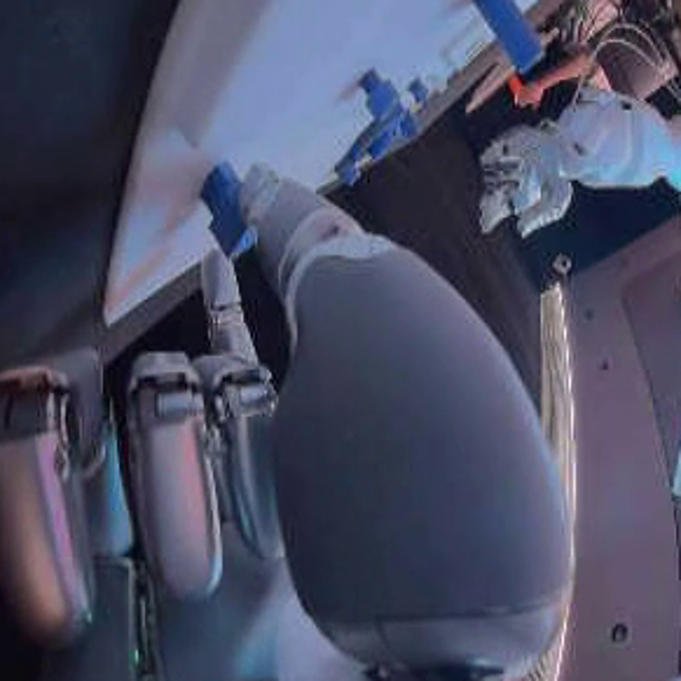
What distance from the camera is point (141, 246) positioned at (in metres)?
0.116

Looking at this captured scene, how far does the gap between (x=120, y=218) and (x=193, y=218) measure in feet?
0.163

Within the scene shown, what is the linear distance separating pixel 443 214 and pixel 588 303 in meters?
1.653

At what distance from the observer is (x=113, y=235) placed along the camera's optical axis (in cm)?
10.0

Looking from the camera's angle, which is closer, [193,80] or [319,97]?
[193,80]

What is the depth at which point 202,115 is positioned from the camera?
0.212ft

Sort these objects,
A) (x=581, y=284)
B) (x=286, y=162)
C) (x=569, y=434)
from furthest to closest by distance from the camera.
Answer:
(x=581, y=284), (x=569, y=434), (x=286, y=162)

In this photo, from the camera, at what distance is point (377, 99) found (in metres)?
0.107

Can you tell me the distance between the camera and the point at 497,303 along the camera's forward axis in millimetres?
1764

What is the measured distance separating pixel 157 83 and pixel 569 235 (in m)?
3.150

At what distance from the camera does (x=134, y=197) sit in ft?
0.270

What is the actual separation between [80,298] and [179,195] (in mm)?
64

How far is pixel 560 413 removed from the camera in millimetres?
1820

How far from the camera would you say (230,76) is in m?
0.058

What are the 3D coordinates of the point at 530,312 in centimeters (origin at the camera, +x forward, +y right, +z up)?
(225.4, 150.0, 16.2)

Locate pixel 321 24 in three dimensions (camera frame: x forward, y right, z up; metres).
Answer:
(0.063, -0.003, 0.063)

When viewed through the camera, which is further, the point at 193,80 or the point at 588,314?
the point at 588,314

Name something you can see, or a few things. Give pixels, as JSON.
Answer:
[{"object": "blue stub", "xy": [223, 204]}]
